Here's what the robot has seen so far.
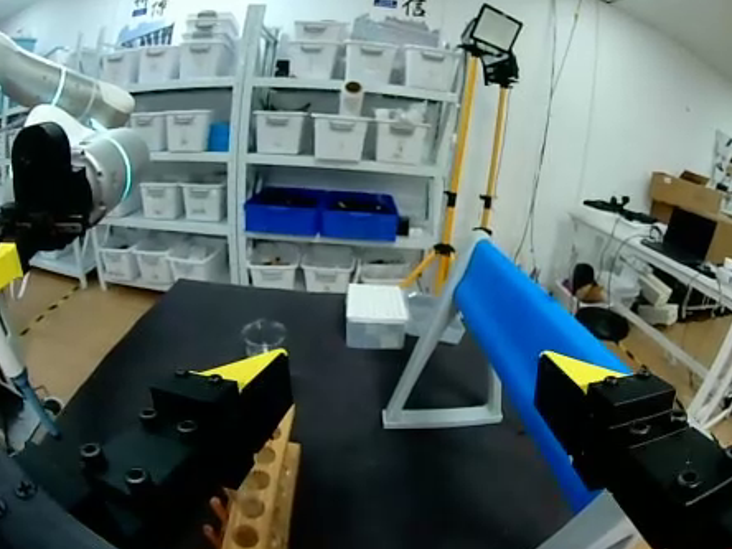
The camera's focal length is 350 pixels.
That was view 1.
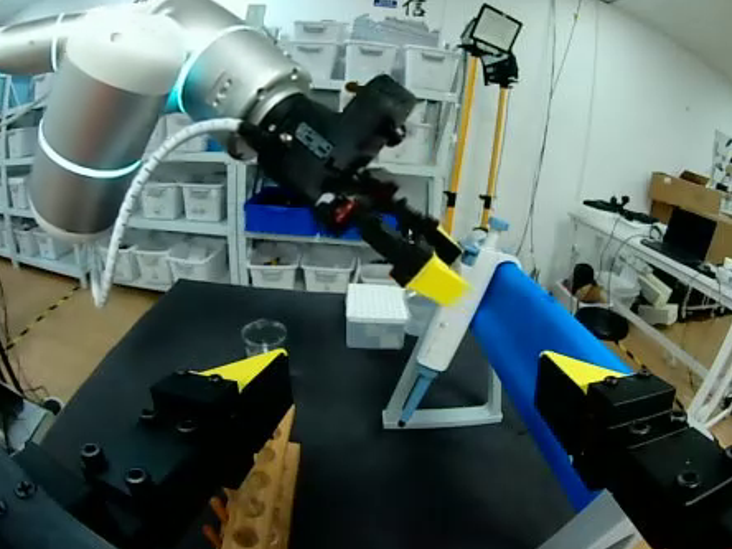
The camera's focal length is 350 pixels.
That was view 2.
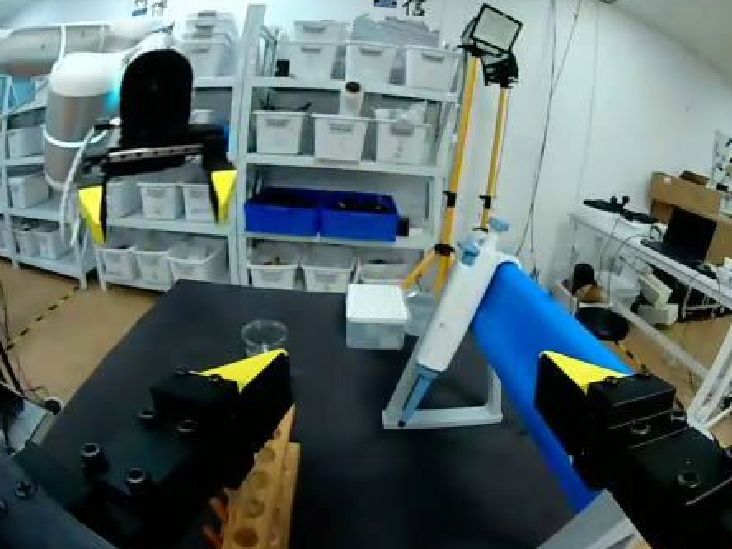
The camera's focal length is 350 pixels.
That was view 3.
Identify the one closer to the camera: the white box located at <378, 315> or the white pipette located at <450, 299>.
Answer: I'd say the white pipette.
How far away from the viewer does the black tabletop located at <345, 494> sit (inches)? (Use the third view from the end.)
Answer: It's about 11.6 inches away.
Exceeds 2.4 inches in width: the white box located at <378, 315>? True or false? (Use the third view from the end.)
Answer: true
